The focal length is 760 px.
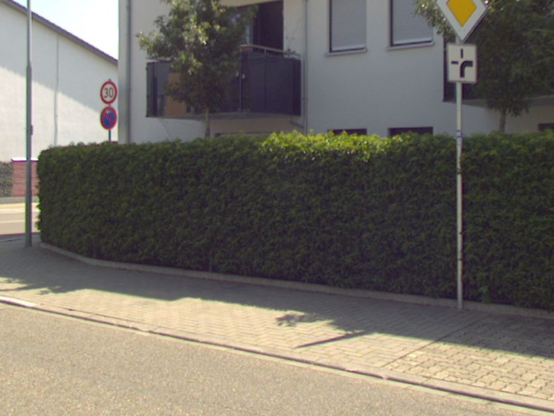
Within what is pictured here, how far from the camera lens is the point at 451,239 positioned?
28.3 ft

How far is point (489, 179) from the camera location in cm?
830

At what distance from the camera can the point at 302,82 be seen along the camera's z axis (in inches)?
619

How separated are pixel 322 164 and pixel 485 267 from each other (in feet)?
7.57

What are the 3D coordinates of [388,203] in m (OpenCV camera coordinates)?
(1.33, -0.06, 9.14)

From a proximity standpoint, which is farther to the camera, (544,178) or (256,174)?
(256,174)

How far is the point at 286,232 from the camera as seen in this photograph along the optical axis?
9.95 metres

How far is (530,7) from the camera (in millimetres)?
8944

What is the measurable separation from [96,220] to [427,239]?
571cm

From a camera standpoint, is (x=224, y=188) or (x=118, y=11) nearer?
(x=224, y=188)

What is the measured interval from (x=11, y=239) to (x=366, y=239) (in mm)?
11725

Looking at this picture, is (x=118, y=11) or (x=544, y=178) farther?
(x=118, y=11)

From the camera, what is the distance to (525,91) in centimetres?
890

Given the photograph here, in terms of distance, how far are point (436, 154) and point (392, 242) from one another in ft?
3.78

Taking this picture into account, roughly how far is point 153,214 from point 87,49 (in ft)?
88.6

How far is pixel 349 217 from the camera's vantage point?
9.38 metres

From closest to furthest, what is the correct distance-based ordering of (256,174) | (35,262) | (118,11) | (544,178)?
(544,178), (256,174), (35,262), (118,11)

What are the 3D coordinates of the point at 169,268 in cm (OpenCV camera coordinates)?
(-160, 85, 1127)

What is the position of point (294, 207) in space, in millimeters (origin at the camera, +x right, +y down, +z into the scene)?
(221, -12, 9786)

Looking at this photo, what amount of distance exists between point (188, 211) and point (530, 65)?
5.00 metres

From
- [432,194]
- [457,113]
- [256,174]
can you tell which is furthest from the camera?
[457,113]

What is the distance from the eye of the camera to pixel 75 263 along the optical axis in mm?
12541

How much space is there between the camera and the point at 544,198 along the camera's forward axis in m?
8.02
